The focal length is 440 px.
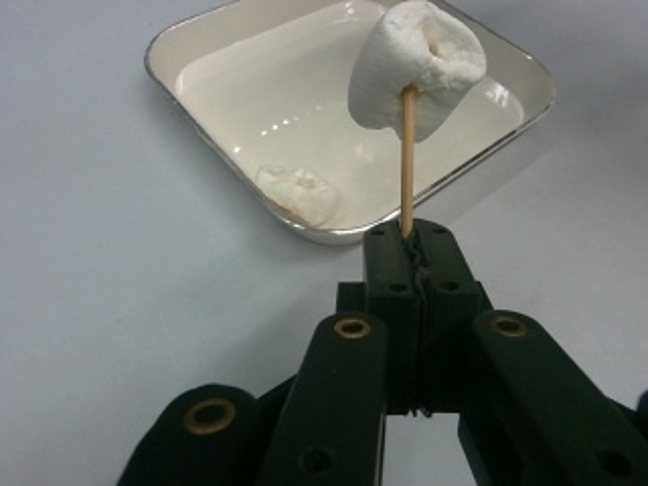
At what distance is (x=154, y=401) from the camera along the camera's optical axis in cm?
14.3

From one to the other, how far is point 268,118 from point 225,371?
118 mm

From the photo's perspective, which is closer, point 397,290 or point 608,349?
point 397,290

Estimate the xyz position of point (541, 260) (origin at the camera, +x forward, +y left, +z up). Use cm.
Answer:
(16.7, -8.6, -0.7)

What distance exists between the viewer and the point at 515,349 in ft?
0.212

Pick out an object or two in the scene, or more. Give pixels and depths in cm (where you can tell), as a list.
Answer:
- skewer [406,160]
- marshmallow [418,65]: 9.6 cm

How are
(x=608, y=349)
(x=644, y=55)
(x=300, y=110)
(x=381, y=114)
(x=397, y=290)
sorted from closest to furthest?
(x=397, y=290)
(x=381, y=114)
(x=608, y=349)
(x=300, y=110)
(x=644, y=55)

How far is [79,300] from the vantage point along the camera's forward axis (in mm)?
163

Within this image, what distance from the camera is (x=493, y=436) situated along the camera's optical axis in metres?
0.064

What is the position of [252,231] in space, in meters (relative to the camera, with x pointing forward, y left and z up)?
(0.177, 0.028, 0.004)

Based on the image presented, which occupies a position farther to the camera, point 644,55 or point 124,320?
point 644,55

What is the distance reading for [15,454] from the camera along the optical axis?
0.450ft

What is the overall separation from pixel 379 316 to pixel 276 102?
0.163m

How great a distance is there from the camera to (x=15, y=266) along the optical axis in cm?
17.2

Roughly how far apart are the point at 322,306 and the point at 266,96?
0.375 feet

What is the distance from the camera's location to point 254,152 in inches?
7.77

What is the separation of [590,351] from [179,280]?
0.492 ft

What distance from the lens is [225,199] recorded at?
0.610ft
